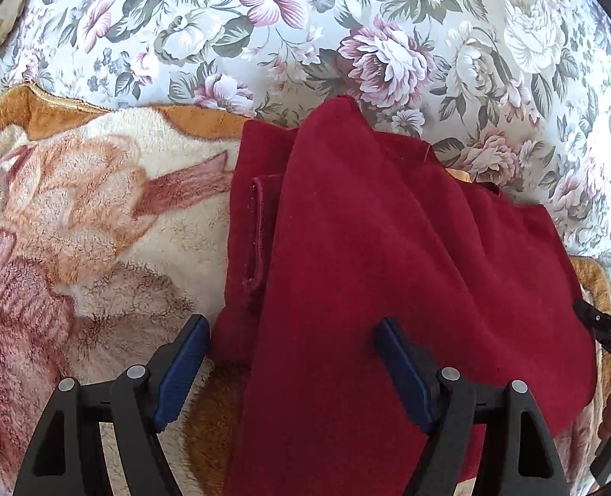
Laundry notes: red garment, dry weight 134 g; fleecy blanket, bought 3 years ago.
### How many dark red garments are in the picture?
Just one

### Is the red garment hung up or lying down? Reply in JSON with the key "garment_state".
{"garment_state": "lying down"}

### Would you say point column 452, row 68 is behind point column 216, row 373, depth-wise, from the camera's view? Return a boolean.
true

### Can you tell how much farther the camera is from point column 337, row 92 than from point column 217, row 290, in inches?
~2.7 inches

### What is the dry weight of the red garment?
134 g

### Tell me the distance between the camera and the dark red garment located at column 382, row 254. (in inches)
~4.9 inches

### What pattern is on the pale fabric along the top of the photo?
It has a print of pink and white flowers with grey-green leaves.

